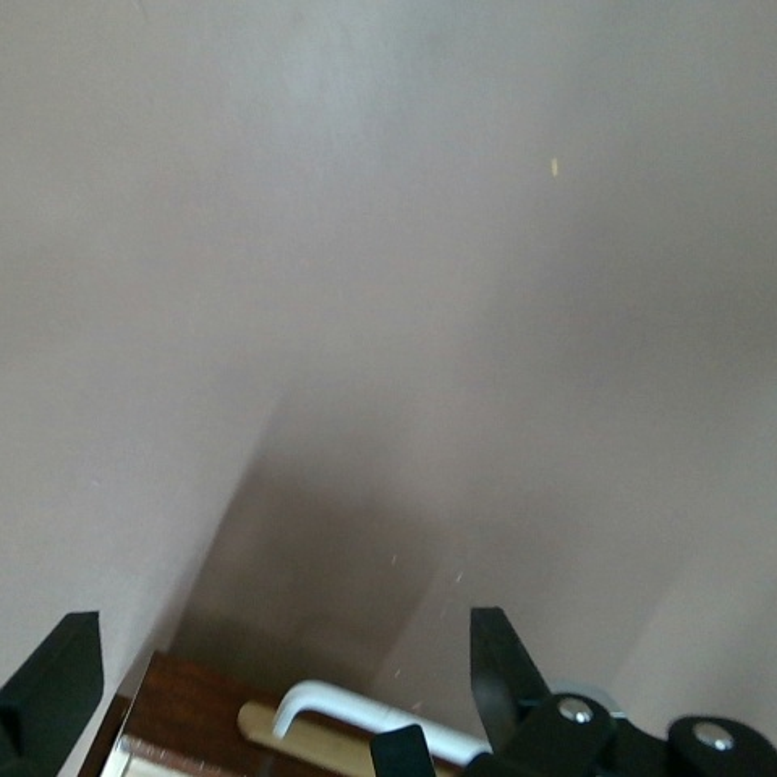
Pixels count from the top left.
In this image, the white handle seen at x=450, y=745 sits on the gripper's right.
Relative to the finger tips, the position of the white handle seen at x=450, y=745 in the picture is lower.
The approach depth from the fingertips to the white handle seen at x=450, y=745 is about 18.3 cm.
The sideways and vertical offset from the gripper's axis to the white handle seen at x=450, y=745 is 8.5 cm to the right and 17.1 cm down.
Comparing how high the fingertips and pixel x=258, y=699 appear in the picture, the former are higher.
